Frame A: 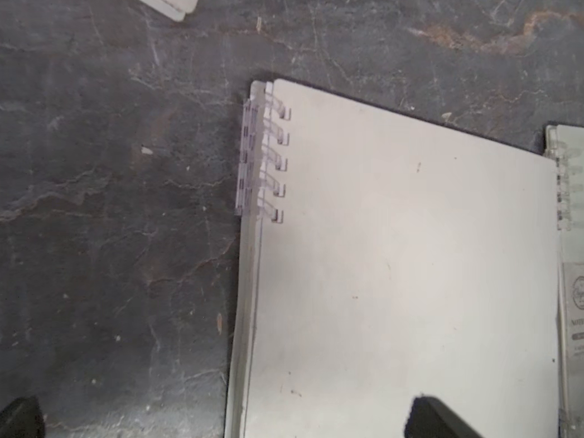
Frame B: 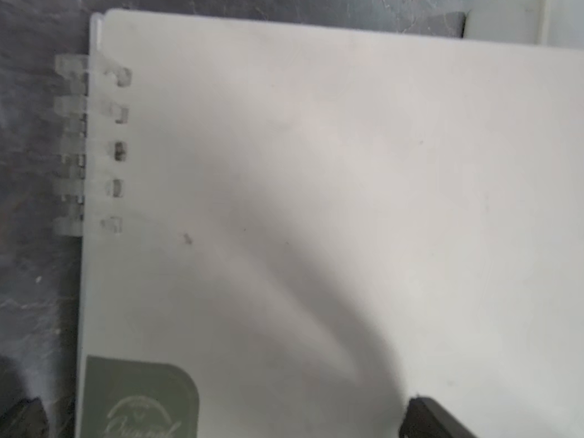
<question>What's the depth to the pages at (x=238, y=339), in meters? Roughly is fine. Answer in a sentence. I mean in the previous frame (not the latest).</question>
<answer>The camera is separated from the pages at (x=238, y=339) by 0.14 metres.</answer>
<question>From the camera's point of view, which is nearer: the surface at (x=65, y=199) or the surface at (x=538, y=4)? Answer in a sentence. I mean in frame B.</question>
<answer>Of the surface at (x=65, y=199) and the surface at (x=538, y=4), nearest the camera position is the surface at (x=65, y=199).</answer>
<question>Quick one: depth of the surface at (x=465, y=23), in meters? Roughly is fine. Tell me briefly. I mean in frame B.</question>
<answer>The depth of the surface at (x=465, y=23) is 0.46 metres.</answer>
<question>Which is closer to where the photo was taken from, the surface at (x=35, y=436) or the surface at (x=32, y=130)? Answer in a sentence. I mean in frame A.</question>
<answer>Depth-wise, of the surface at (x=35, y=436) and the surface at (x=32, y=130), the nearer is the surface at (x=35, y=436).</answer>
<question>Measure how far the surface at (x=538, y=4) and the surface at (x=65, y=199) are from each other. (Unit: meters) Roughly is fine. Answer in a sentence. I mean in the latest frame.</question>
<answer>As the crow flies, the surface at (x=538, y=4) to the surface at (x=65, y=199) is 0.47 metres.</answer>
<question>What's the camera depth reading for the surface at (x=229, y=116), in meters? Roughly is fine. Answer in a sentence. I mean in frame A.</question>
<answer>The estimated depth of the surface at (x=229, y=116) from the camera is 0.15 metres.</answer>
